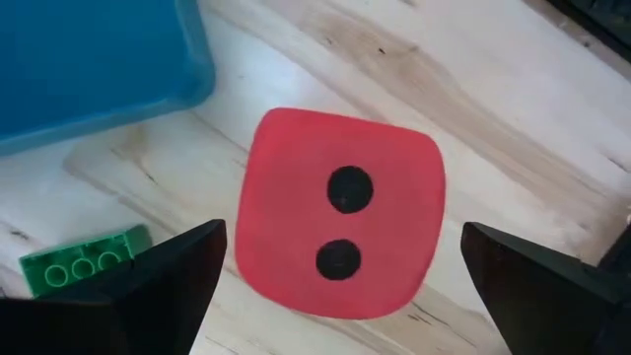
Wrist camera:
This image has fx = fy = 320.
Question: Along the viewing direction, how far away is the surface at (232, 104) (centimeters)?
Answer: 19.7 cm.

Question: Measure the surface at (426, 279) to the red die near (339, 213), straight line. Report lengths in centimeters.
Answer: 12.0 cm.

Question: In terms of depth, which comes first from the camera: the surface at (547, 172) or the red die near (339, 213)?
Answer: The red die near (339, 213).

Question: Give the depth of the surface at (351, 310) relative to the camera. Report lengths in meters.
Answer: 0.128 m.

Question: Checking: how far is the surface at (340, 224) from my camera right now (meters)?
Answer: 0.123 m.

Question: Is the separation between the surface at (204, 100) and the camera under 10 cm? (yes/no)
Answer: No.

